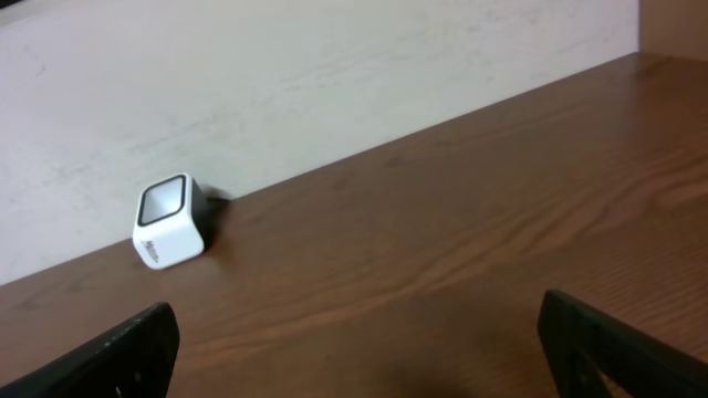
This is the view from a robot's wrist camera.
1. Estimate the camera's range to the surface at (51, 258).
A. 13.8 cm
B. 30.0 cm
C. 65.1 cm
C
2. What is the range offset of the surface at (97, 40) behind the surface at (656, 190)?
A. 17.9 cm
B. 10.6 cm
A
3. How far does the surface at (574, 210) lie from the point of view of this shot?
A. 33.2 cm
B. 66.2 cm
A
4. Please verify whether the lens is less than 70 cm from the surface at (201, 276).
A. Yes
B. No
A
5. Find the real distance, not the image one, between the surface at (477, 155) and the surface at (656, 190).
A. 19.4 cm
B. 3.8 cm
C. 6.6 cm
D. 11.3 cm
A
